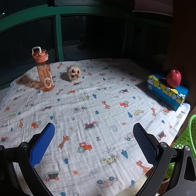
What's the spatial distance between the red apple near (173, 78) and the printed cloth near (93, 108)? Don't use digits. three hundred eighty-nine millimetres
Do you think the spot at (158, 64) or the blue spotted box near (165, 91) is closer to the camera? the blue spotted box near (165, 91)
Between the spot at (22, 53) and the red apple near (173, 78), which is further from where the shot was taken? the spot at (22, 53)
The printed cloth near (93, 108) — depth? Don't use digits. three hundred ninety-nine millimetres
What depth would a depth sensor at the camera report for the spot at (25, 24)? Don't use digits. three hundred sixty-two millimetres
